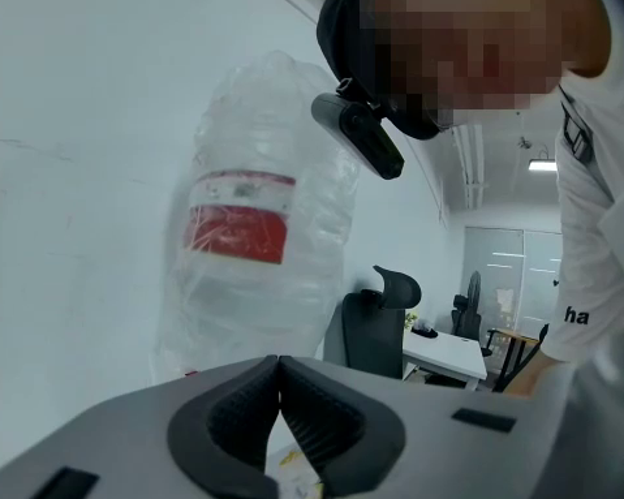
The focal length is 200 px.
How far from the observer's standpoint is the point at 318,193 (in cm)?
23.5

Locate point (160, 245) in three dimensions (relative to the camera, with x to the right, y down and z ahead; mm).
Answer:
(-277, -11, 298)

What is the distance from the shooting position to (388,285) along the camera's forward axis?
742mm

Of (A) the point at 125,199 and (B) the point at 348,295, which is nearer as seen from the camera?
(A) the point at 125,199

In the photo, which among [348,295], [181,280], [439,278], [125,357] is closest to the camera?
[181,280]

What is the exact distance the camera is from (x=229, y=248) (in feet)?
0.638

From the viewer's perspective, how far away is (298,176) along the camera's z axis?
0.218 m

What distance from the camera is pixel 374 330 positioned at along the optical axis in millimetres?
782

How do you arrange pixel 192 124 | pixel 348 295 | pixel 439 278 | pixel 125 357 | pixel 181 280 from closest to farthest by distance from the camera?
pixel 181 280
pixel 125 357
pixel 192 124
pixel 348 295
pixel 439 278

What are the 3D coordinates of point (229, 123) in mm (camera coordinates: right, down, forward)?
(-93, -154, 201)

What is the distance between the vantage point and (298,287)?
0.720 feet

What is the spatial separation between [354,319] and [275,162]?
0.641 m

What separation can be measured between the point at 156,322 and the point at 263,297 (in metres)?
0.268

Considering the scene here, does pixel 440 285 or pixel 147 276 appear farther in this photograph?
pixel 440 285

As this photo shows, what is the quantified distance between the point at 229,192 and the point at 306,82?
19.6 cm

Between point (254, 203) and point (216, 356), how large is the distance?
178mm

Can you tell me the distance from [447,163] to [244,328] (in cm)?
406.9

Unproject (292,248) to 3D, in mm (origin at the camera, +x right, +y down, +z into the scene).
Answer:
(-21, -2, 213)

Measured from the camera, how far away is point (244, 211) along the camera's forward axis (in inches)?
7.80

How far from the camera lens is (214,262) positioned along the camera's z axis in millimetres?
194

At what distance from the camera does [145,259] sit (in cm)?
27.6

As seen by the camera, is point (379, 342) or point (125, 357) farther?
point (379, 342)

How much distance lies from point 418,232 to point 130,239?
6.058ft
